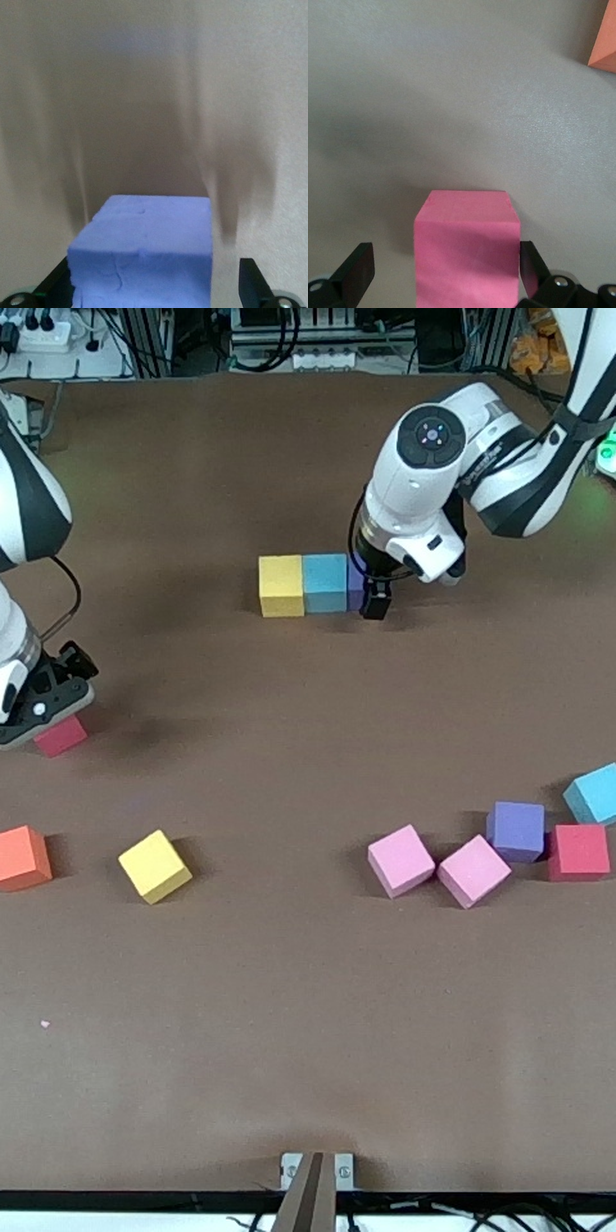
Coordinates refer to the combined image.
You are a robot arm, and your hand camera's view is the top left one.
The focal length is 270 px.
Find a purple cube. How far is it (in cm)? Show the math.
Pixel: (142, 267)
Endpoints: (68, 264), (211, 264)
Size in pixels = 211 − 68 = 143 px
Physical size ≈ 6.0 cm
Depth = focal length × physical size ÷ size in pixels = 270 × 6.0 ÷ 143 = 11.3 cm
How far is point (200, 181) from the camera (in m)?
0.154
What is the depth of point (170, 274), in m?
0.108
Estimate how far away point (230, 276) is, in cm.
17.0
